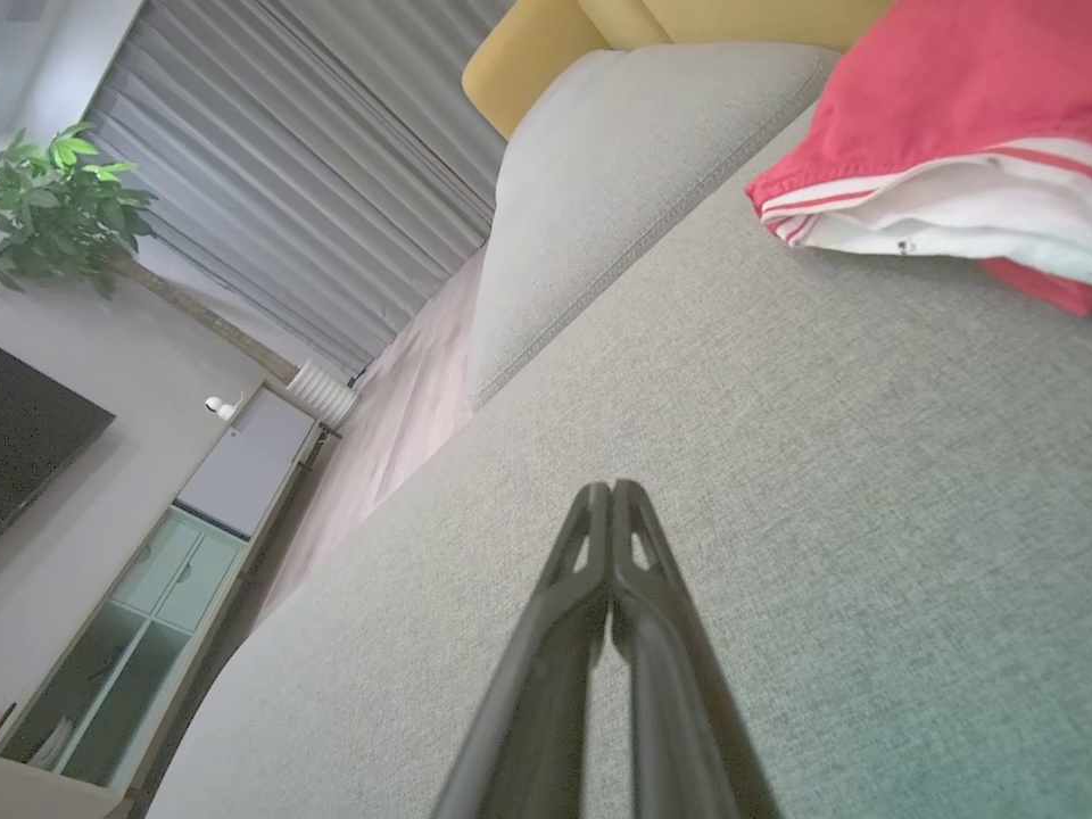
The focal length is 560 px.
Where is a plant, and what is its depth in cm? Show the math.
Position in the image: (57, 205)
Opposite edges: (54, 277), (66, 127)
Size in pixels = sqrt((66 - 54)^2 + (277 - 127)^2) = 150 px
Real size: about 72.2 cm
Distance from the camera = focal length * real size / size in pixels = 560 * 72.2 / 150 = 269.5 cm
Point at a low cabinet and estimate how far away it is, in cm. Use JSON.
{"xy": [138, 604], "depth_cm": 184.8}
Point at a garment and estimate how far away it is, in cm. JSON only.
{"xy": [1069, 126], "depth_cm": 14.0}
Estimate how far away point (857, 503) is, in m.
0.165
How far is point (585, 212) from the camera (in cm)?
65.0
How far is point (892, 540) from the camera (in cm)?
15.2
